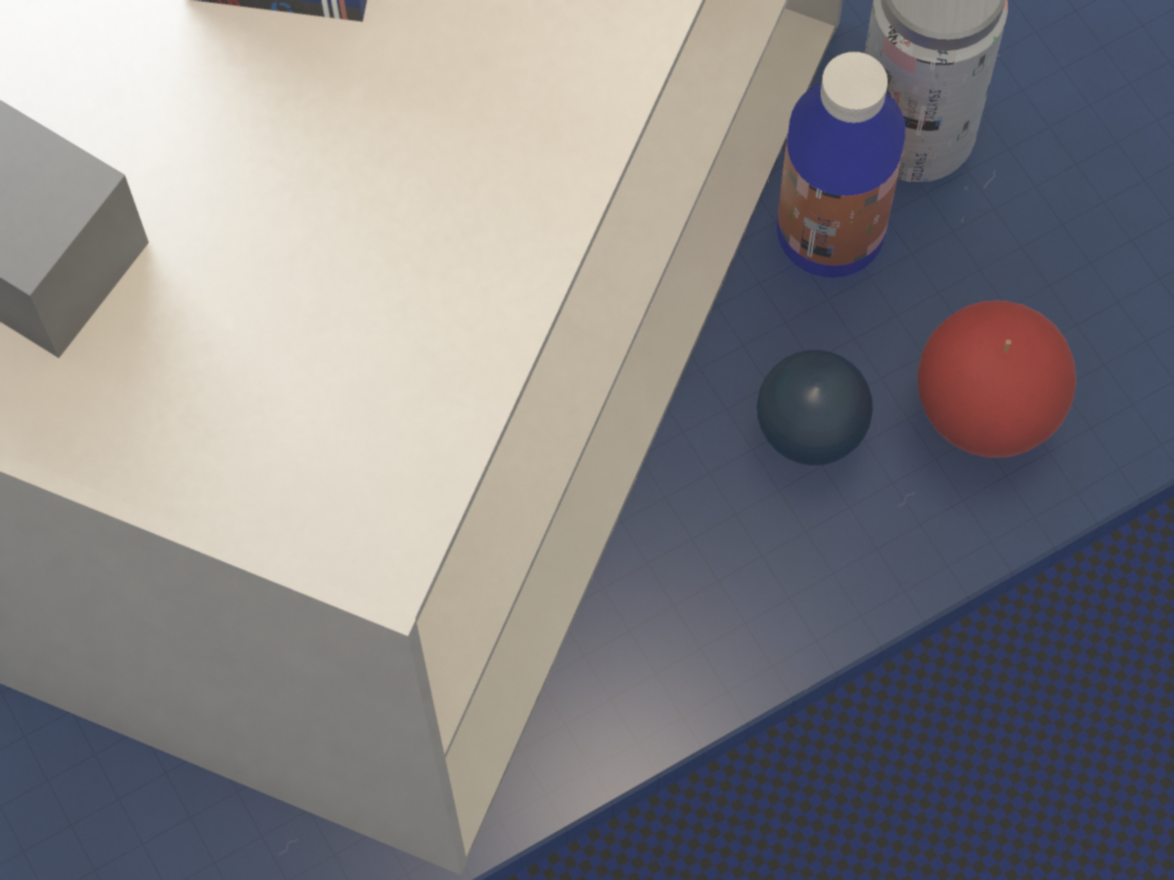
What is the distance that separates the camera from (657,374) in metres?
1.428

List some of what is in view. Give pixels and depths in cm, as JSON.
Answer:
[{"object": "ball", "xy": [814, 407], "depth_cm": 137.0}]

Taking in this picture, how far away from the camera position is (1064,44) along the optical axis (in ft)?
4.932

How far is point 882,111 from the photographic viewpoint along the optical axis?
1337mm

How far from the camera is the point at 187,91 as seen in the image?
1.076m

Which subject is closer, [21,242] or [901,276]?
[21,242]

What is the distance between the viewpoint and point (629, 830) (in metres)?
2.241

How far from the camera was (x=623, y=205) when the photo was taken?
1260 millimetres

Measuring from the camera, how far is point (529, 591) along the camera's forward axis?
1.387m

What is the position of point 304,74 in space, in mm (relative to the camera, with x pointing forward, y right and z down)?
(1078, -107, -138)

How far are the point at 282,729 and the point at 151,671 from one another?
0.061 meters

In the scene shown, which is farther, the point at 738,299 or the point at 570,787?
the point at 738,299

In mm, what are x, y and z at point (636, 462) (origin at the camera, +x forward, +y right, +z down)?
(1411, 24, 11)

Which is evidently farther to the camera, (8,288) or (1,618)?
(1,618)

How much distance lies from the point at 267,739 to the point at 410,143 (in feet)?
1.017

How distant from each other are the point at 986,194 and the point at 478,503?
0.395 meters

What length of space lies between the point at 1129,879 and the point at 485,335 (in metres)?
1.327

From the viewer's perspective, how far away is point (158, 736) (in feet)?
4.396
